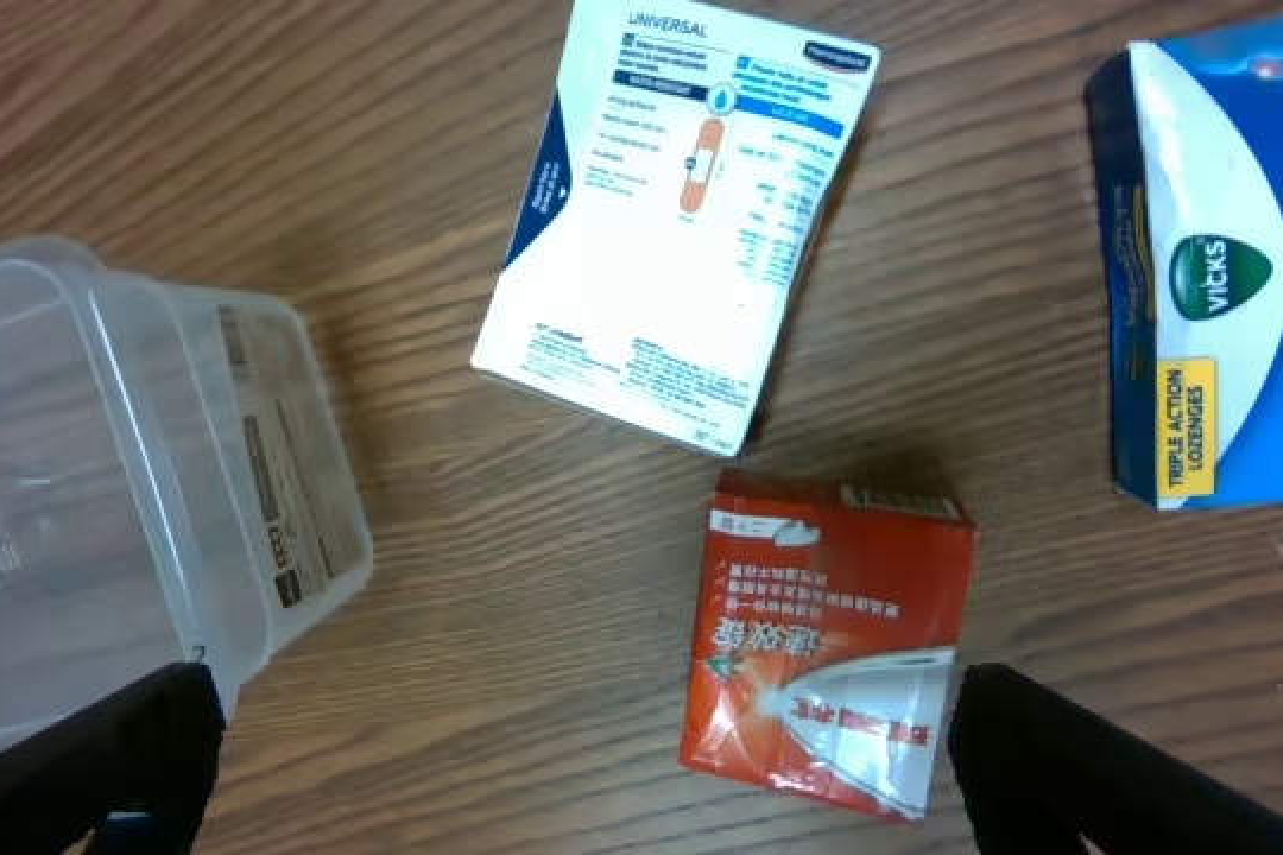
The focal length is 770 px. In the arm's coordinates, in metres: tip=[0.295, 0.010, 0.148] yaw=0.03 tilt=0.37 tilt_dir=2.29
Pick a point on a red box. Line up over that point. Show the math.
Red box: at (837, 561)
Spot straight below the gripper: (697, 463)
Gap right in the picture ~ 0.042 m
Gap up in the picture ~ -0.019 m
Picture right, in the arm's axes = (cos(yaw), sin(yaw)) = (cos(0.03), sin(0.03)) = (1.000, 0.030)
Picture up, in the arm's axes = (-sin(yaw), cos(yaw)) = (-0.030, 1.000)
Move = gap right * picture right + gap up * picture up = 0.042 * (1.000, 0.030) + (-0.019) * (-0.030, 1.000) = (0.043, -0.018) m
Target = tip + move = (0.295, 0.010) + (0.043, -0.018) = (0.338, -0.008) m
Distance to move = sqrt(0.043**2 + (-0.018)**2) = 0.047 m
Lined up before moving (within 0.02 m)? 0.047 >= 0.02, so no
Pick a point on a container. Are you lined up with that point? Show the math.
Container: at (84, 435)
Spot straight below the gripper: (697, 463)
Gap right in the picture ~ -0.250 m
Gap up in the picture ~ -0.003 m
Picture right, in the arm's axes = (cos(yaw), sin(yaw)) = (cos(0.03), sin(0.03)) = (1.000, 0.030)
Picture up, in the arm's axes = (-sin(yaw), cos(yaw)) = (-0.030, 1.000)
Move = gap right * picture right + gap up * picture up = -0.250 * (1.000, 0.030) + (-0.003) * (-0.030, 1.000) = (-0.250, -0.010) m
Target = tip + move = (0.295, 0.010) + (-0.250, -0.010) = (0.045, 0.000) m
Distance to move = sqrt((-0.250)**2 + (-0.010)**2) = 0.250 m
Lined up (within 0.02 m)? 0.250 >= 0.02, so no
